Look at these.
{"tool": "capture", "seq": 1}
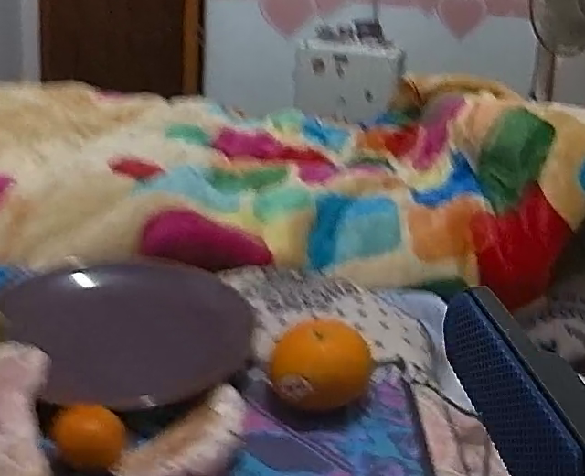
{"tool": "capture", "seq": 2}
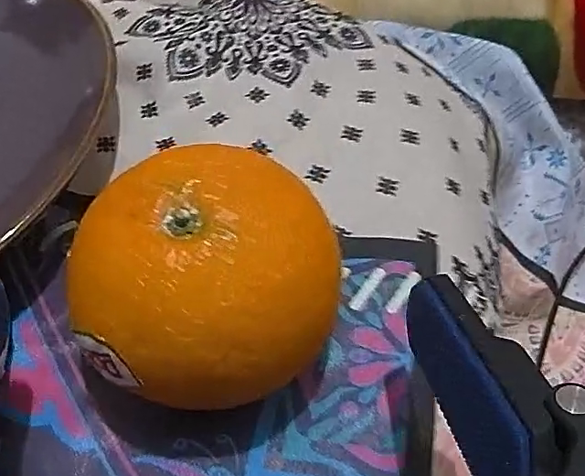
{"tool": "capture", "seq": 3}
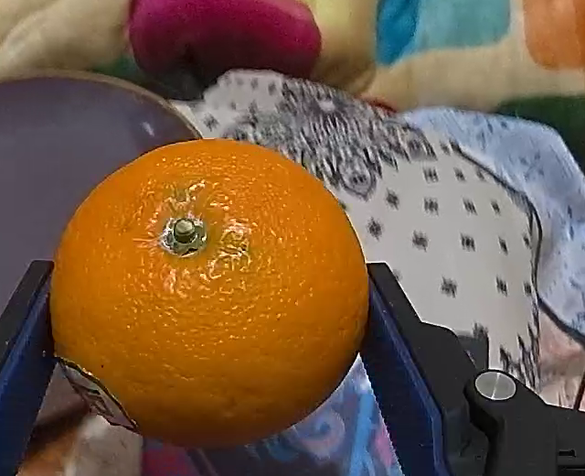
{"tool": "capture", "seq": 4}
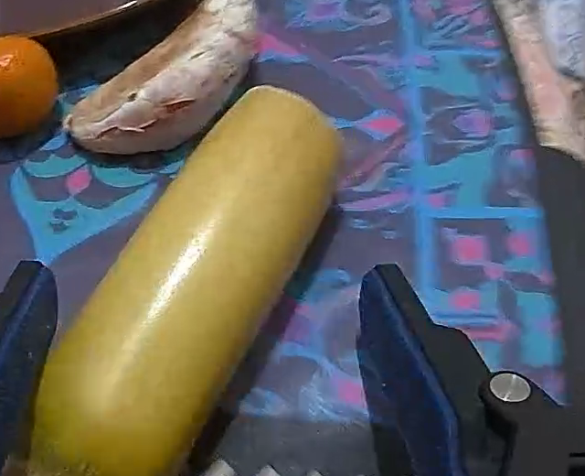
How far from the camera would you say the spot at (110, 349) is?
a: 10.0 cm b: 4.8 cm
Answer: a
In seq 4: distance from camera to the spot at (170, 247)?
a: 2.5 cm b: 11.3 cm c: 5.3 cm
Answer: b
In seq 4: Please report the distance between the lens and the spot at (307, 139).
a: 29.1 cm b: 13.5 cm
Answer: b
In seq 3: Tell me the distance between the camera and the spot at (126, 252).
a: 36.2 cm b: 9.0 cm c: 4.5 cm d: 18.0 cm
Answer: b
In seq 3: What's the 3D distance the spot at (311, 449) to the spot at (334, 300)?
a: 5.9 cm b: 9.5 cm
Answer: b
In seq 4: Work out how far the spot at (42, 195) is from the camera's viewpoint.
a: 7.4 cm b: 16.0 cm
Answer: b
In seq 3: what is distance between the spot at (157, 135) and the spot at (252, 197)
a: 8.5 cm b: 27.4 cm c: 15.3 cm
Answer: c
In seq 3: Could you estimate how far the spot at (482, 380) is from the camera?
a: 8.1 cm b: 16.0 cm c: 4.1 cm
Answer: a
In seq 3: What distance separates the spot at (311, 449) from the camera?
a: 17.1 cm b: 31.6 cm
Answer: a
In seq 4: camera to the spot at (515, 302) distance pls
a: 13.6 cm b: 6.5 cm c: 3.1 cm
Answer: a
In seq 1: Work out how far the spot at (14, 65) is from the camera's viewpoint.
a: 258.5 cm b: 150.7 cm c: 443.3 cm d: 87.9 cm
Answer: a
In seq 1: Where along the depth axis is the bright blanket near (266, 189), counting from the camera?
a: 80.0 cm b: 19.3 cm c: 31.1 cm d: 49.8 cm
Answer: a
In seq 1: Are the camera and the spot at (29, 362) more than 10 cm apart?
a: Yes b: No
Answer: a
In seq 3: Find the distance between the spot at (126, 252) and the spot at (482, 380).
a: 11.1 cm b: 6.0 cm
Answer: b
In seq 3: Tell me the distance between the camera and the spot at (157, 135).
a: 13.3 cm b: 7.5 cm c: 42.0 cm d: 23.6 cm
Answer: d
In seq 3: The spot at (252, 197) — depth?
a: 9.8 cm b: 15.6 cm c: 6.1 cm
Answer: a
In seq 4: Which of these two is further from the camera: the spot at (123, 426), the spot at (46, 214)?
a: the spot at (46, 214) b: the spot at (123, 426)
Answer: a
